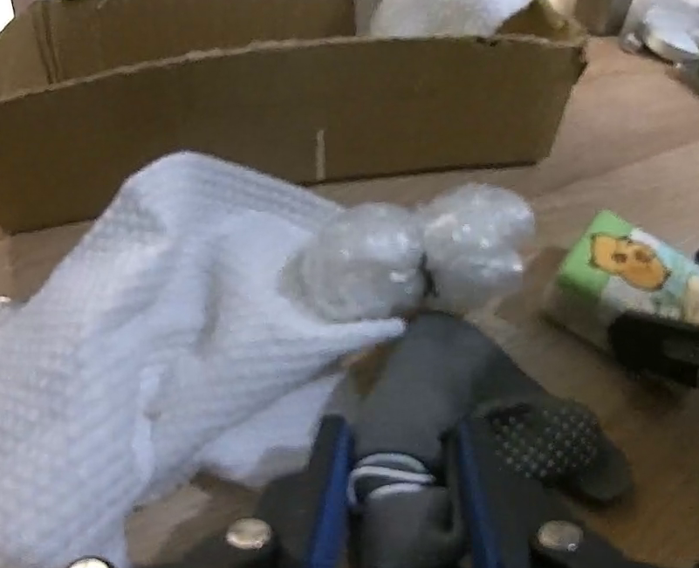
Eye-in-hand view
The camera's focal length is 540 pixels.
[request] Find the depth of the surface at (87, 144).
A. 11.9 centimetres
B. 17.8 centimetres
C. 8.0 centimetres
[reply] B
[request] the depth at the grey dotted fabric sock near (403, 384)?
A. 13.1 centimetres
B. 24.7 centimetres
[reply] A
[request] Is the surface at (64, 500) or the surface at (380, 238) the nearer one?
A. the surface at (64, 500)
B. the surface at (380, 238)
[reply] A
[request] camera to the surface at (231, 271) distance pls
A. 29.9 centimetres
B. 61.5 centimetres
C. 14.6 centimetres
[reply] C
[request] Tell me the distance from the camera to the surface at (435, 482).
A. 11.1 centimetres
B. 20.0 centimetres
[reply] A
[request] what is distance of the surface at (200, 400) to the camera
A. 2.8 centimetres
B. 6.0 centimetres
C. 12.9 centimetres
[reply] C
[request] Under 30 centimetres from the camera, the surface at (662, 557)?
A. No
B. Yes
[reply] B
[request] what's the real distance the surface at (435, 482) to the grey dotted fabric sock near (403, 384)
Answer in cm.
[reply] 2.8 centimetres
